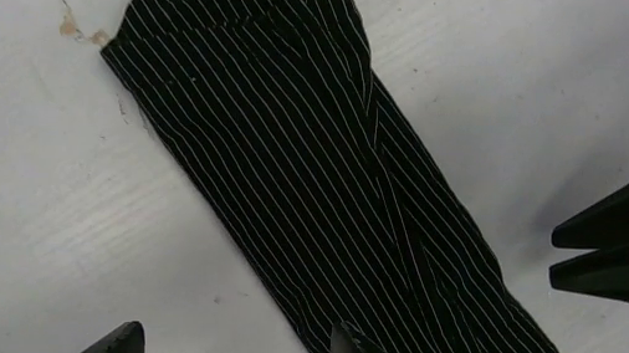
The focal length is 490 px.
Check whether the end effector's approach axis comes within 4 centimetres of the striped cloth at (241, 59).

Yes

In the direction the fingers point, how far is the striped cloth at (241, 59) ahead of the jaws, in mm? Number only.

132

